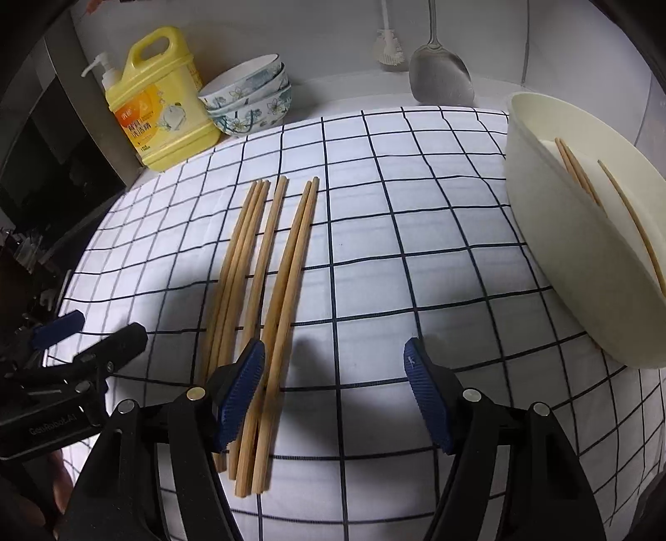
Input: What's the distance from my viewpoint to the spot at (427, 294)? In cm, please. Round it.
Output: ~15 cm.
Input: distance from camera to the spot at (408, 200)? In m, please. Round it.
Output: ~0.19 m.
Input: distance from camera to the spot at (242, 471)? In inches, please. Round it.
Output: ~4 in.
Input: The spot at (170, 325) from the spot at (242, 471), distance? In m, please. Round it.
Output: ~0.12 m.
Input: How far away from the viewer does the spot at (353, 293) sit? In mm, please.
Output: ~155 mm.
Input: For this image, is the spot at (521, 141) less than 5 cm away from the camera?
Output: Nope.
